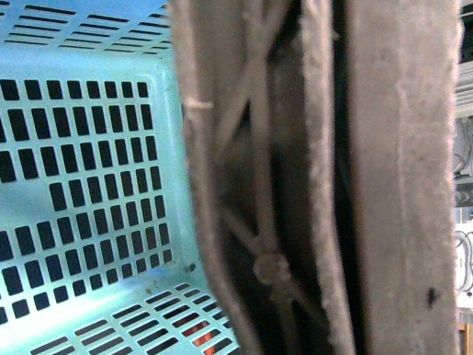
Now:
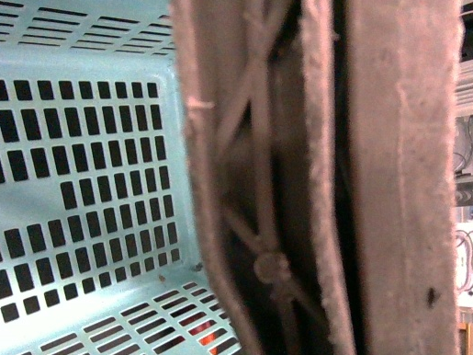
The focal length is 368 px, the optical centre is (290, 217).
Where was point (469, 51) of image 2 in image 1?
[467, 53]
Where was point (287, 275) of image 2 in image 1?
moved
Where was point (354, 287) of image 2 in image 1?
on the gripper
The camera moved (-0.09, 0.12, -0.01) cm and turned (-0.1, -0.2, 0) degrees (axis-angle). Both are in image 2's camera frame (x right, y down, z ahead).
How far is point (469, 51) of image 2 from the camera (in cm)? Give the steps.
In image 1: (467, 53)
Lens distortion: small
Corrected for the turn = (467, 53) rotated by (0.1, 0.2, 0) degrees = (469, 52)
Disparity in y = 52 - 51 = 1 px, too small to triangulate
Depth by eye ≈ 65.6 cm
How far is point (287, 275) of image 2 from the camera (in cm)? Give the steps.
In image 1: it moved, so can't triangulate
Depth by eye ≈ 5.7 cm
